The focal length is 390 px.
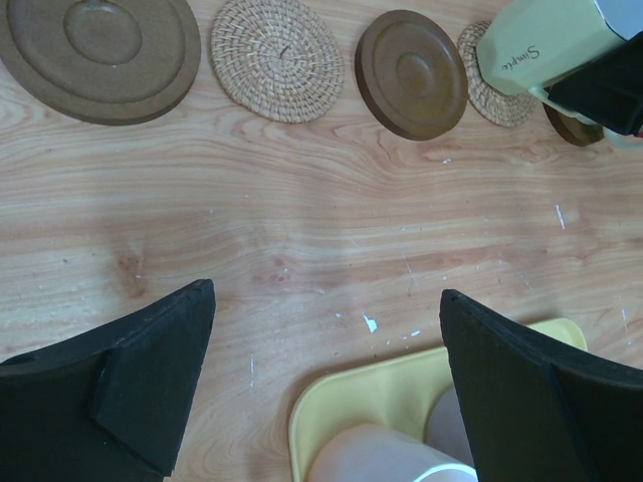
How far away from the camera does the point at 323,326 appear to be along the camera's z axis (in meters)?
0.278

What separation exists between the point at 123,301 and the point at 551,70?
14.06 inches

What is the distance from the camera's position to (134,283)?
0.751ft

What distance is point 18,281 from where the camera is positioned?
205 mm

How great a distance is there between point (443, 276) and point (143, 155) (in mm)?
243

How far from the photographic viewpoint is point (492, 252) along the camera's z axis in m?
0.357

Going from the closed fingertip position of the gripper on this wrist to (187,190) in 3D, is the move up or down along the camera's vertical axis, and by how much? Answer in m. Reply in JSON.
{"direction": "up", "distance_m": 0.053}

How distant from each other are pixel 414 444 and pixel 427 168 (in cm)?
21.4

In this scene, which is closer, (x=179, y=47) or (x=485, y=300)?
(x=179, y=47)

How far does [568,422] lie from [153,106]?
251mm

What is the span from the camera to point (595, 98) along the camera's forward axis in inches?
11.46

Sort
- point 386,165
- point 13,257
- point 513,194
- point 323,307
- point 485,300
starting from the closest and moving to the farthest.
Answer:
point 13,257 < point 323,307 < point 386,165 < point 485,300 < point 513,194

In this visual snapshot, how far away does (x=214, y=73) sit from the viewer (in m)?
0.263

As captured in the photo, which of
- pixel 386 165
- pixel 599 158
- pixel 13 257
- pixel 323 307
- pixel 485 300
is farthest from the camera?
pixel 599 158

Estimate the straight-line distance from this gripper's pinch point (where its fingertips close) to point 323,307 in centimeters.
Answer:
13.3

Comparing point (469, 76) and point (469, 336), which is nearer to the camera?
point (469, 336)

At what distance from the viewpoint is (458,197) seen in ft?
1.136

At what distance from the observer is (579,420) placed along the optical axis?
0.066 meters

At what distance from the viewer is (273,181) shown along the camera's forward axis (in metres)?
0.273

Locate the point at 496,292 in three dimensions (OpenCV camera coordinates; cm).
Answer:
(15.3, 4.4, 35.4)

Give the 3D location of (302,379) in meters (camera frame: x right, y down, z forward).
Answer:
(-0.017, 0.092, 0.268)

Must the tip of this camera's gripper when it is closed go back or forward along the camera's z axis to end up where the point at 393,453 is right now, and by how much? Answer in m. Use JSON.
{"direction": "forward", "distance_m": 0.071}

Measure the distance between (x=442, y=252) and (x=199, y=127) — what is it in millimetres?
214

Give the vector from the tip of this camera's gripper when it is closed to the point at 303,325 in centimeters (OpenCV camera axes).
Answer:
(-1.6, 3.8, 12.2)

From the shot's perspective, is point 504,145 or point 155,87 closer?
point 155,87

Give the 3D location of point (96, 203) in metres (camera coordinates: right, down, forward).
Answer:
(-0.133, -0.024, 0.225)

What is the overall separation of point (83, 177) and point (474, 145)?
0.314m
